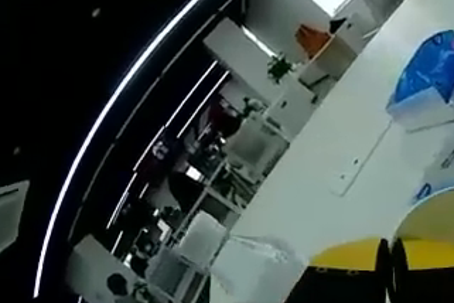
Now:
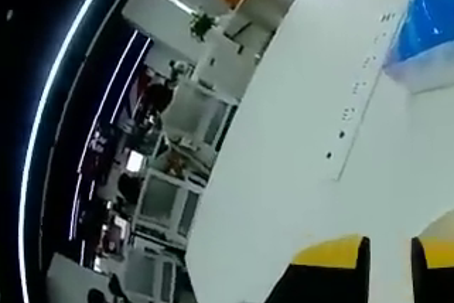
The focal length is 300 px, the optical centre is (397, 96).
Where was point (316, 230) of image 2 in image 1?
[316, 232]
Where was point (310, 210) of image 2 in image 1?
[318, 217]
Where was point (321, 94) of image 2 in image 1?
[354, 132]
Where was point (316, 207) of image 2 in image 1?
[322, 215]
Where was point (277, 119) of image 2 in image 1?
[319, 151]
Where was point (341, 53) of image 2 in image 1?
[376, 101]
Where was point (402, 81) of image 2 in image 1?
[399, 121]
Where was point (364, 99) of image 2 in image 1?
[379, 136]
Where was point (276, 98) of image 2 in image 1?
[323, 134]
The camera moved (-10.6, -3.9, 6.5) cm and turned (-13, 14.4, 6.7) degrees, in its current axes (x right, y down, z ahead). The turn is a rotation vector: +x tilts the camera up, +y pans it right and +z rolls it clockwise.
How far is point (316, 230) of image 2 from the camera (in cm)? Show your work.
Match in image 1: (316, 232)
Lens distortion: too large to triangulate
Depth by eye ≈ 35.4 cm
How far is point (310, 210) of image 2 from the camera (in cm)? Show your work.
Match in image 1: (318, 217)
Lens distortion: too large to triangulate
Depth by eye ≈ 38.1 cm
